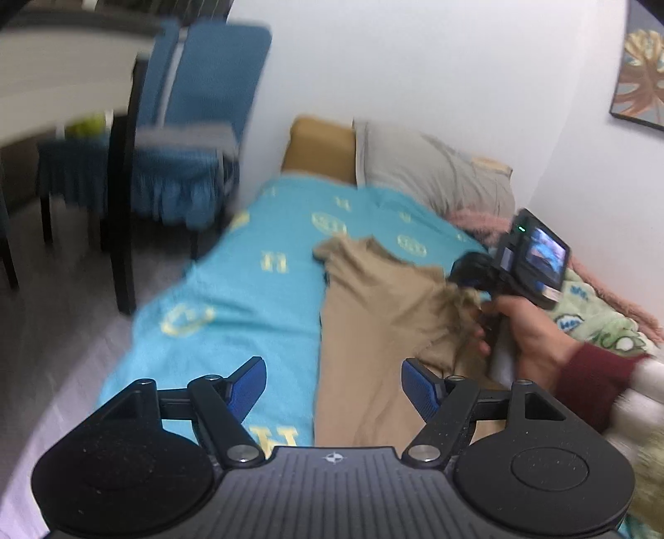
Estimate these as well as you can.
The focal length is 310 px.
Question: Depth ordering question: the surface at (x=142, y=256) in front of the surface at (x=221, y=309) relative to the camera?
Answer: no

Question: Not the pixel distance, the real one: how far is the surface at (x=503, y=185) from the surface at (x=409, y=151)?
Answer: 44.0 cm

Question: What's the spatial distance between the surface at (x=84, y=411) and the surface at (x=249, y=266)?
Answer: 54.7 cm

